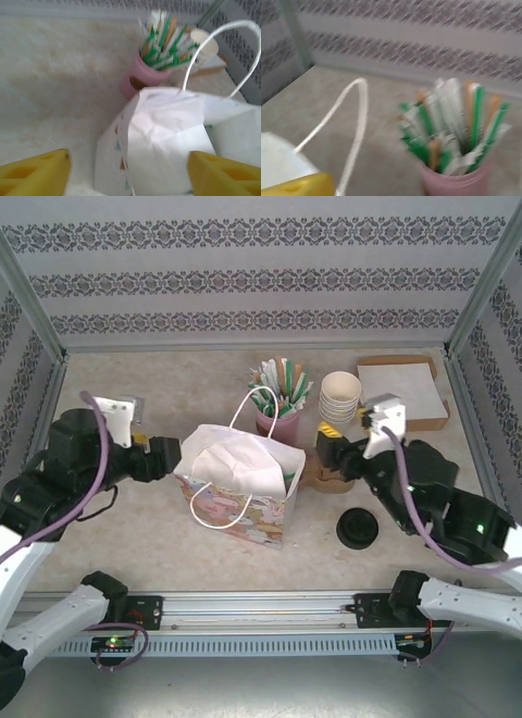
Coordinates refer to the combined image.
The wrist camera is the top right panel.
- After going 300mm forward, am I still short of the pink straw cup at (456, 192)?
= no
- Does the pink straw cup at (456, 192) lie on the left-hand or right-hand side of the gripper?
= right
